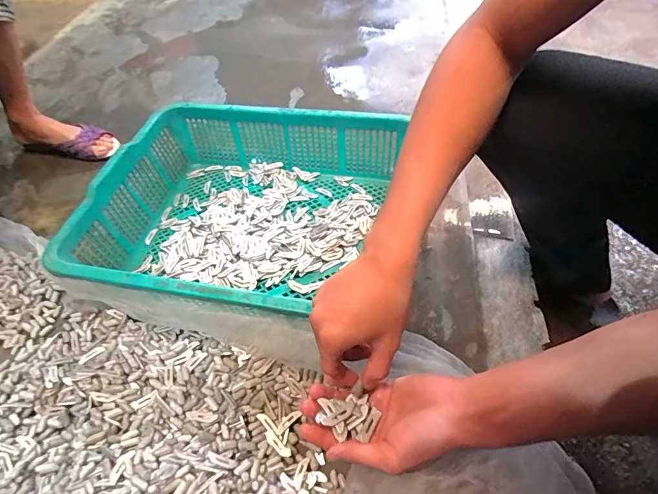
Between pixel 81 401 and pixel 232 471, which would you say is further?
pixel 81 401

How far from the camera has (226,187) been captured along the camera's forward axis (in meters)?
0.715

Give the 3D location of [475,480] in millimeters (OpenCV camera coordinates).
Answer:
(126, 200, 332)

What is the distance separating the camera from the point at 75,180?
0.774 meters

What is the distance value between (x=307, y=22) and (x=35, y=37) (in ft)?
4.123

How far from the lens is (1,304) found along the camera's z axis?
597 millimetres

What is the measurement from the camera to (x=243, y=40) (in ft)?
3.670

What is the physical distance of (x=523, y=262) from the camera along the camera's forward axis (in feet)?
1.926

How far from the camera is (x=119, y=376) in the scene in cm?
49.5

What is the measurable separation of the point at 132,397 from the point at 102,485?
0.311 feet

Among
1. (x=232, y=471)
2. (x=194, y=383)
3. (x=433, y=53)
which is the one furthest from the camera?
(x=433, y=53)

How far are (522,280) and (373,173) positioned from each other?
30.9 cm

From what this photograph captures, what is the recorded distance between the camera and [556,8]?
0.288 metres

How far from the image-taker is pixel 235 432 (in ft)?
1.484

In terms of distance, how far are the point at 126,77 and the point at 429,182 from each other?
1040mm

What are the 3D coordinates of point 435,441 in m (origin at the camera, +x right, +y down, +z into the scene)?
(0.085, 0.155, 0.308)

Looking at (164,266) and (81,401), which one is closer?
(81,401)

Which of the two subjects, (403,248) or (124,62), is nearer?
(403,248)

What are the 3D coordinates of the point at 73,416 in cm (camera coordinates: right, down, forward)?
(-31.9, 21.1, 48.1)

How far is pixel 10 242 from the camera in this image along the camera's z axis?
649 millimetres

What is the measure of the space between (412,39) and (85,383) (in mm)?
1075

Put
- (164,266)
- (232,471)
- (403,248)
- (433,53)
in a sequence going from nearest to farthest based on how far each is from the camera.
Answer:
(403,248) < (232,471) < (164,266) < (433,53)

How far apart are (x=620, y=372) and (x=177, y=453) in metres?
0.427
